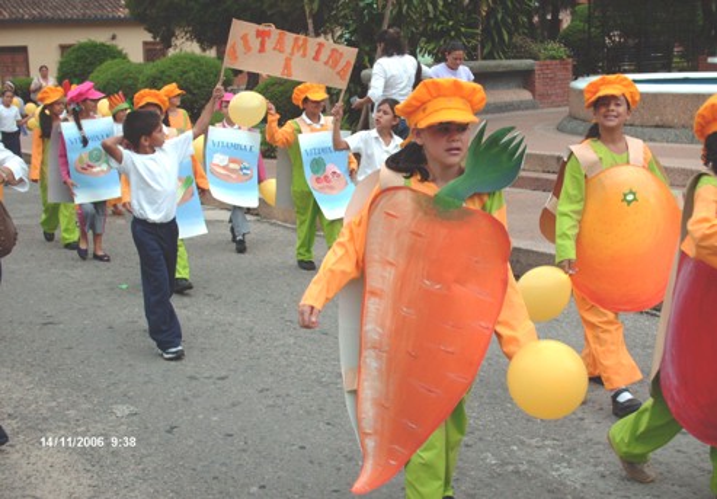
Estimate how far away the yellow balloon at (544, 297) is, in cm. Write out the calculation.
Edge pixels: (537, 266), (556, 317)
Actual size ≈ 21.2 cm
Apparent size = √((556 - 537)² + (317 - 266)²) = 54 px
Focal length ≈ 1060 px
Distance = focal length × actual size / apparent size = 1060 × 21.2 / 54 = 416.1 cm
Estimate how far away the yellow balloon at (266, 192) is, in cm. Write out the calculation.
Edge pixels: (270, 178), (270, 205)
Actual size ≈ 27.4 cm
Apparent size = 205 - 178 = 27 px
Distance = focal length × actual size / apparent size = 1060 × 27.4 / 27 = 1075.7 cm
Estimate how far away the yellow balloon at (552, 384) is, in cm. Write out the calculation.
Edge pixels: (506, 379), (588, 379)
Actual size ≈ 27.5 cm
Apparent size = 588 - 506 = 82 px
Distance = focal length × actual size / apparent size = 1060 × 27.5 / 82 = 355.5 cm
